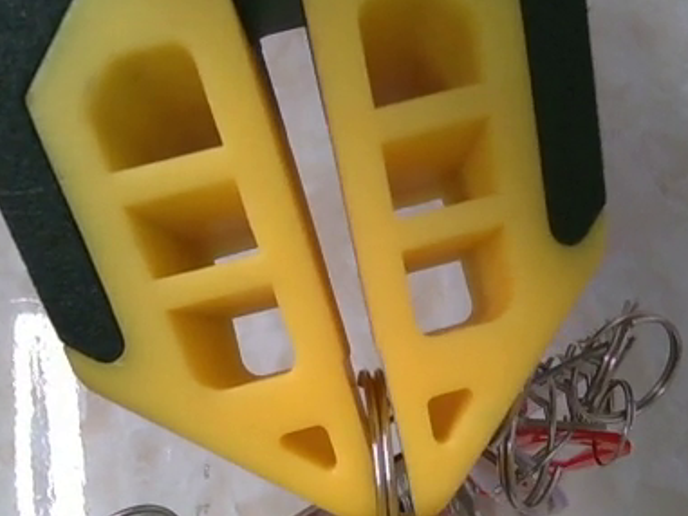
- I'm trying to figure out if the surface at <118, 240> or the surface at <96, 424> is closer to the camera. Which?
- Closer: the surface at <118, 240>
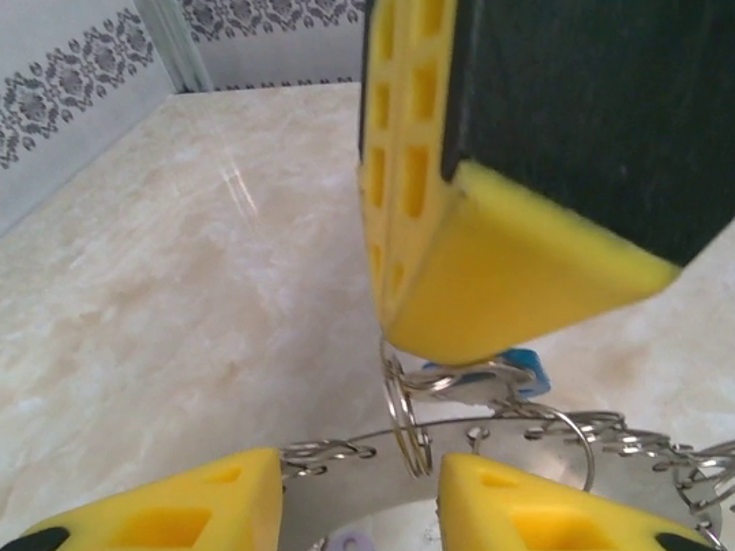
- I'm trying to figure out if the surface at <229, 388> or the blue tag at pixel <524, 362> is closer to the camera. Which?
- Closer: the blue tag at pixel <524, 362>
